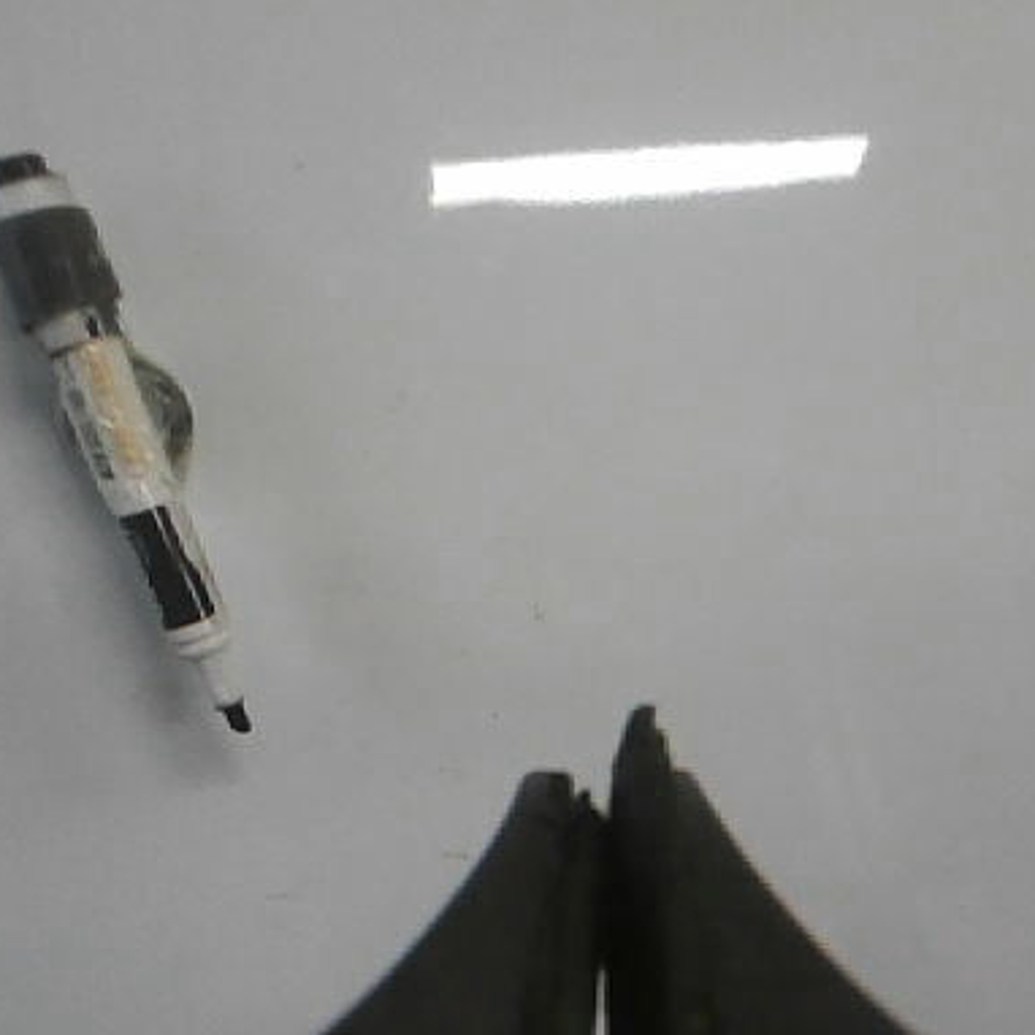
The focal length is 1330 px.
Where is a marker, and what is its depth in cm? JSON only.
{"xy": [120, 405], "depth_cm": 31.5}
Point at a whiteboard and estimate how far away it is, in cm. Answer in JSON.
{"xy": [1006, 486], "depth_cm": 38.2}
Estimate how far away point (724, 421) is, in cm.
36.5
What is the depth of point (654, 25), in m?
0.344
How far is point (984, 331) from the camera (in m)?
0.374
